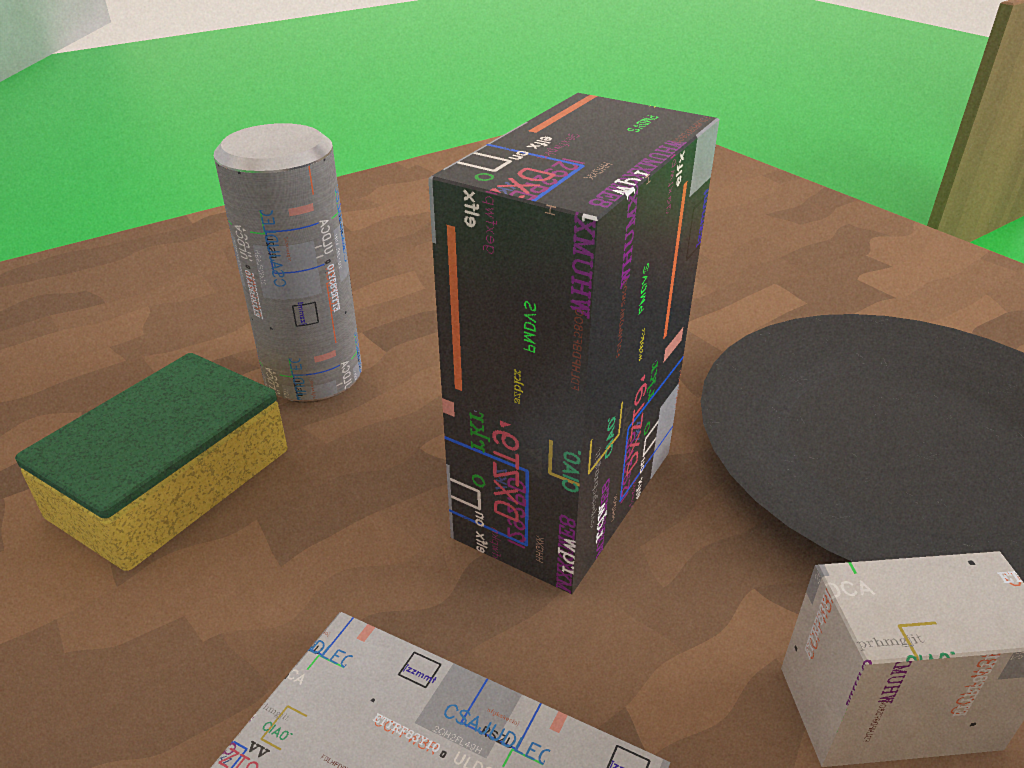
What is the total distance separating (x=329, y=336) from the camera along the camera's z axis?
1.354 feet

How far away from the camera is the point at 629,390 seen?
12.30 inches

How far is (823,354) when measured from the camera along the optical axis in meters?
0.455

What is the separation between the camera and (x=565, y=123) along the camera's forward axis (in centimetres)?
29.8

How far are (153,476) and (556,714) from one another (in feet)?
0.614

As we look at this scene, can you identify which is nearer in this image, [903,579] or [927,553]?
[903,579]

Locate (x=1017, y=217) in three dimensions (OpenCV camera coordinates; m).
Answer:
(1.494, -0.492, 2.419)

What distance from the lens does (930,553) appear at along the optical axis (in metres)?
0.336

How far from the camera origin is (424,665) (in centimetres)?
29.1

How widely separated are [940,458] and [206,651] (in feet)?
1.112

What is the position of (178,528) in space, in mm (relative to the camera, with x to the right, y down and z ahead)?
(-145, 63, 356)

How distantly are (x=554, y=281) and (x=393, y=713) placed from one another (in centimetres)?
15.4

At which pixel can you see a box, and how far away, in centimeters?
[909, 658], 24.1 centimeters

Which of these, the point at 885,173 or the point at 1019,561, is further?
the point at 885,173

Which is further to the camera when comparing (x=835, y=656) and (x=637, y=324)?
(x=637, y=324)

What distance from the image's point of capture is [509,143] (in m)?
0.282

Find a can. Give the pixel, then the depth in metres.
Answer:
[291, 257], 0.380 metres

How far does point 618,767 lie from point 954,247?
477 mm

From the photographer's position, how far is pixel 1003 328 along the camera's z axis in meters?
0.494
